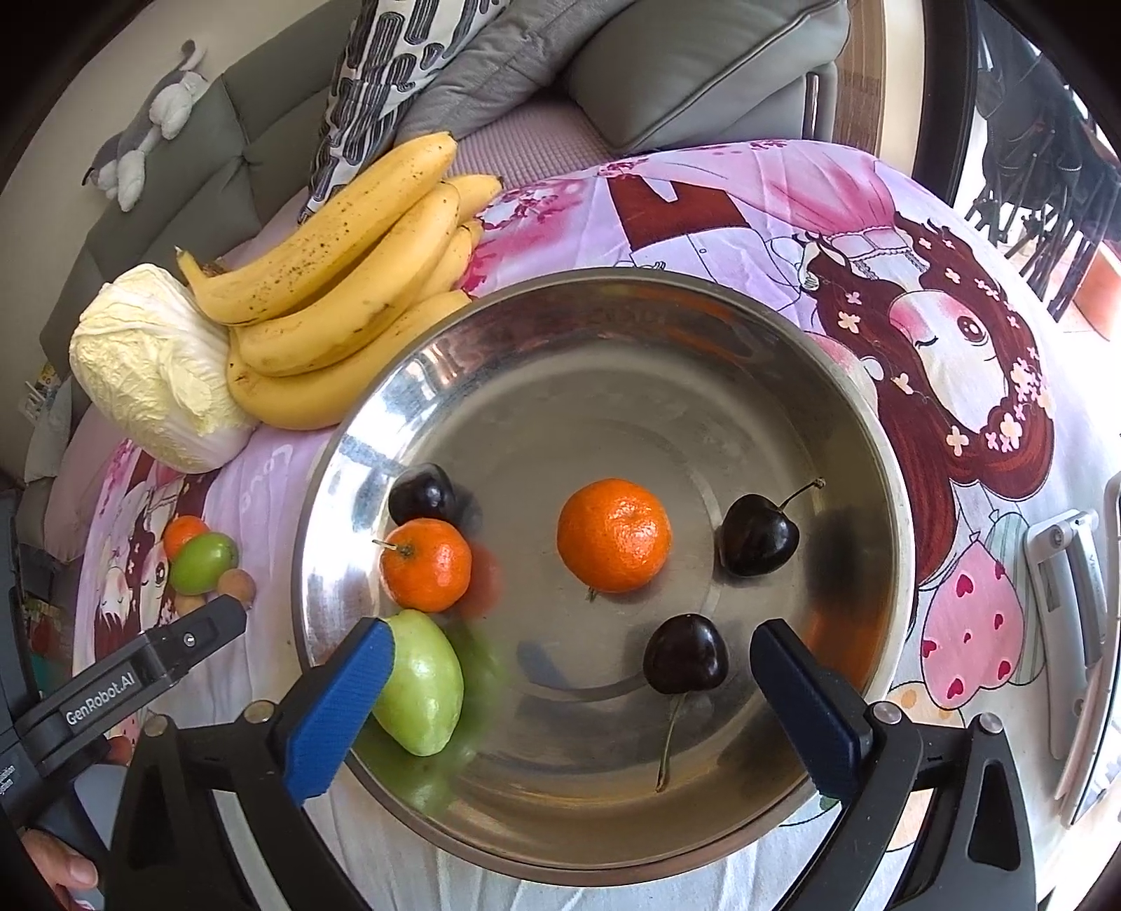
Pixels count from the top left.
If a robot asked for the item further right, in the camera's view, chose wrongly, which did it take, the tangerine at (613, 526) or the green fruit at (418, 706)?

the green fruit

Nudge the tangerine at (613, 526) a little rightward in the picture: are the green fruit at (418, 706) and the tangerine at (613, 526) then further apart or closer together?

further apart

